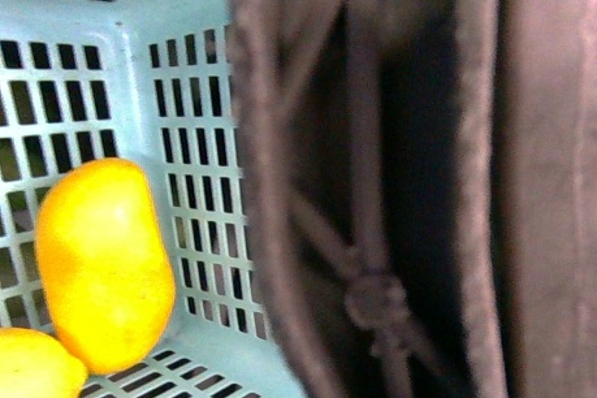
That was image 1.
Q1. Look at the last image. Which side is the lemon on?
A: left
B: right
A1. A: left

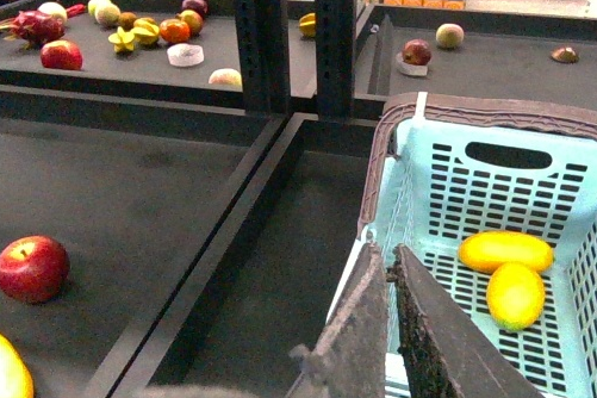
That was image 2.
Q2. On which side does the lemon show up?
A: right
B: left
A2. A: right

